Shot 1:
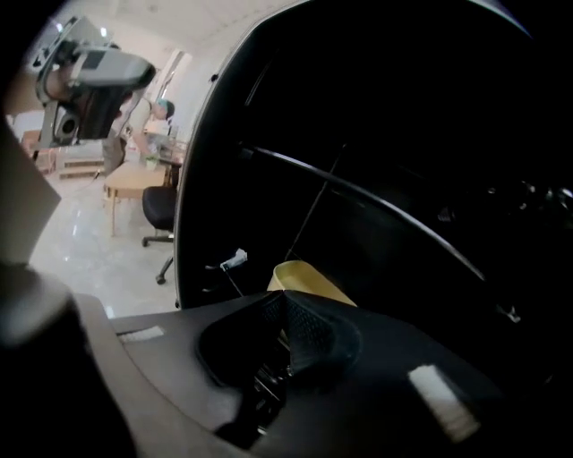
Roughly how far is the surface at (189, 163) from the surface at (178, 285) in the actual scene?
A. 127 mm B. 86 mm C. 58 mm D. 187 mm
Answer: D
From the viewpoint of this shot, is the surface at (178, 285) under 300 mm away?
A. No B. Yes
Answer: B
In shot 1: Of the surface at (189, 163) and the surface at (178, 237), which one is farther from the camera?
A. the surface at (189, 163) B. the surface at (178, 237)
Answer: B
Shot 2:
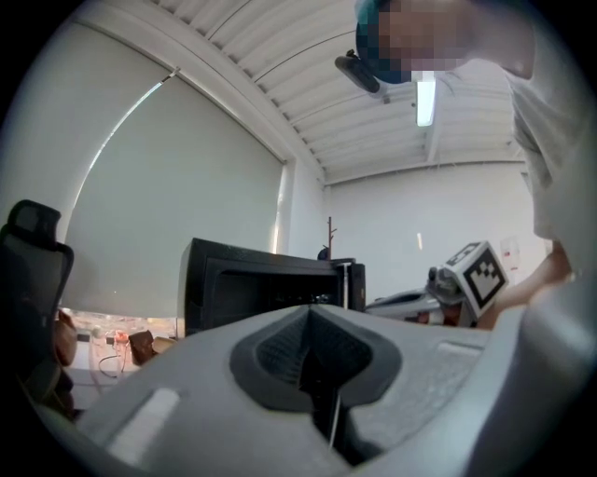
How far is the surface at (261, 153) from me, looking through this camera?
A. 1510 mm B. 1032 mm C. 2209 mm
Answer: A
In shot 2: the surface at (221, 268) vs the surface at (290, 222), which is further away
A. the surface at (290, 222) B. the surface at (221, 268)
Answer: A
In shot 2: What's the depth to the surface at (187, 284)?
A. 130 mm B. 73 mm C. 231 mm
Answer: A
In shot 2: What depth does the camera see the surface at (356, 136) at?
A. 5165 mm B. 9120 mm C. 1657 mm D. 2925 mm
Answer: C
